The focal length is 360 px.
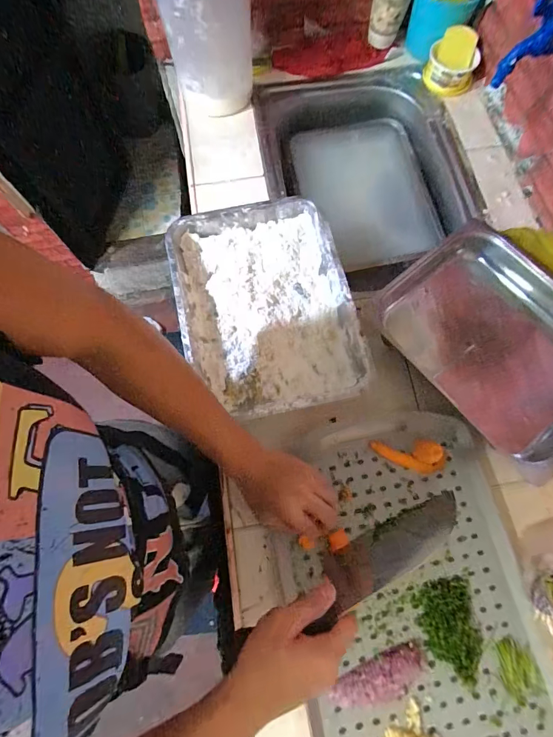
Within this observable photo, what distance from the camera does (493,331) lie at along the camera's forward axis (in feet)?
2.22

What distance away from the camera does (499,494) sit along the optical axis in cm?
50.9

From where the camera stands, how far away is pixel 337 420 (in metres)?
0.54

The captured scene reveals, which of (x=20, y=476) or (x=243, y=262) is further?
(x=243, y=262)

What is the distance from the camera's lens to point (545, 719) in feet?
1.38

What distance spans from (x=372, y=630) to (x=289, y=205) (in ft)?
2.10

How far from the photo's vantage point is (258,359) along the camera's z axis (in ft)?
1.90

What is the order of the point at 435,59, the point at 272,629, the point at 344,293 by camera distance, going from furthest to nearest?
the point at 435,59 → the point at 344,293 → the point at 272,629

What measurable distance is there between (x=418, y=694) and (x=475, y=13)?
121.2 cm

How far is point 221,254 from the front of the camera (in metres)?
0.62

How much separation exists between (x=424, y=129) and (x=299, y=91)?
28.6 centimetres

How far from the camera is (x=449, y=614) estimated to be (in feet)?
1.47

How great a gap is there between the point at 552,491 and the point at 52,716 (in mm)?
605

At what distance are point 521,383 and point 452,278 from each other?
0.892 ft

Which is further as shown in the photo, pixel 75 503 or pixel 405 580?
pixel 405 580

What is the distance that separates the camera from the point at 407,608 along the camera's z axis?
463 mm

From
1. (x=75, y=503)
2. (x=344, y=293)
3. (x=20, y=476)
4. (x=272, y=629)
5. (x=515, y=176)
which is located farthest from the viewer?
(x=515, y=176)

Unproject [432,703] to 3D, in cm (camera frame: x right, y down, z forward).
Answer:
(18.7, 40.2, 43.1)

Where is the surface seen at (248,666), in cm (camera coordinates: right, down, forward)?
(-2.4, 25.8, 31.1)

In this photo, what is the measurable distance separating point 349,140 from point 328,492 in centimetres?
79.0

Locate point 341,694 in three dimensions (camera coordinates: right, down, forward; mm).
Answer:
(78, 391, 431)

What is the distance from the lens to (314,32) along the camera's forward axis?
0.87 meters

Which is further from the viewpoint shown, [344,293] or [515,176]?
[515,176]
